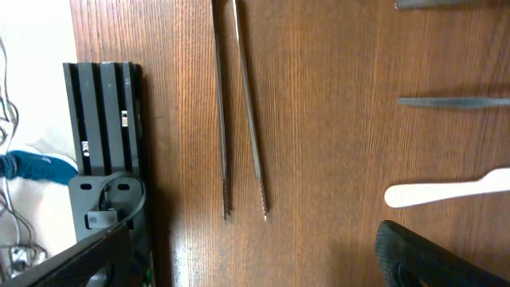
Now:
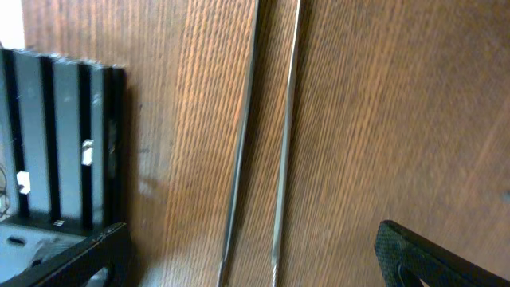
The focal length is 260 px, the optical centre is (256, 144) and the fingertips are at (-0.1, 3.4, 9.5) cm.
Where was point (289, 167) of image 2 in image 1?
[254, 109]
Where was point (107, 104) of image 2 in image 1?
[133, 86]
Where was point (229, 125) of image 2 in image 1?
[211, 88]
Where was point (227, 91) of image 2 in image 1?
[206, 66]
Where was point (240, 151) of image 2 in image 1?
[221, 106]
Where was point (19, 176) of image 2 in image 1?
[83, 144]
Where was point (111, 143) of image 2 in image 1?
[138, 112]
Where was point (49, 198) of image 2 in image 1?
[102, 155]
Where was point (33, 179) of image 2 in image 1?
[91, 145]
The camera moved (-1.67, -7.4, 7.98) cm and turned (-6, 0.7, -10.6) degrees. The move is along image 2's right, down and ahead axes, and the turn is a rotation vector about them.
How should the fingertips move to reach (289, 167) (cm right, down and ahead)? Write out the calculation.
Same point in image 1: (254, 109)
Lens distortion: small
With the camera's turn undone = (254, 109) rotated by (6, -0.7, 10.6) degrees = (260, 81)
Parallax in y = 81 - 167 = -86 px
Pixels from centre = 81 - 144 = -63 px
Depth = (focal length * move down - pixels from centre * move ahead) / parallax = (260 * (-7.4) - (-63) * 7.98) / (-86) = (-1924 - (-502.74)) / (-86) = -1421.26 / (-86) = 16.5 cm
Right of the camera = (x - centre x) * depth / focal length = (289 - 256) * 16.5 / 260 = 2.1 cm
Down from the camera = (y - centre y) * depth / focal length = (167 - 144) * 16.5 / 260 = 1.5 cm
Offset = (right, down, depth) - fingertips = (2.1, 1.5, 16.5) - (-0.1, 3.4, 9.5) = (2.2, -1.9, 7.0) cm
If I closed now, would that point be between the fingertips? no
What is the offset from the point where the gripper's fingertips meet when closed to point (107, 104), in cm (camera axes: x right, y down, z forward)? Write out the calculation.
Same point in image 1: (133, 86)
Lens distortion: small
With the camera's turn undone = (133, 86) rotated by (6, -0.7, 10.6) degrees = (141, 33)
Parallax in y = 33 - 104 = -71 px
Pixels from centre = 33 - 144 = -111 px
Depth = (focal length * move down - pixels from centre * move ahead) / parallax = (260 * (-7.4) - (-111) * 7.98) / (-71) = (-1924 - (-885.78)) / (-71) = -1038.22 / (-71) = 14.6 cm
Right of the camera = (x - centre x) * depth / focal length = (107 - 256) * 14.6 / 260 = -8.4 cm
Down from the camera = (y - centre y) * depth / focal length = (104 - 144) * 14.6 / 260 = -2.2 cm
Offset = (right, down, depth) - fingertips = (-8.4, -2.2, 14.6) - (-0.1, 3.4, 9.5) = (-8.3, -5.6, 5.1) cm
If I closed now, would that point be between the fingertips? no
